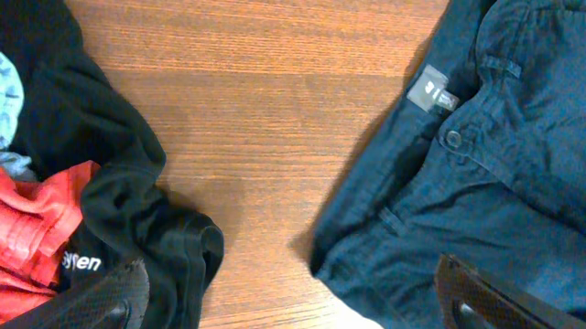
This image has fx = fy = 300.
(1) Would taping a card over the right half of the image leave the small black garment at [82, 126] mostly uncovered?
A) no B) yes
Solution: B)
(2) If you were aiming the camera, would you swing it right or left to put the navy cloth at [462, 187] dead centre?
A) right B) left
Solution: A)
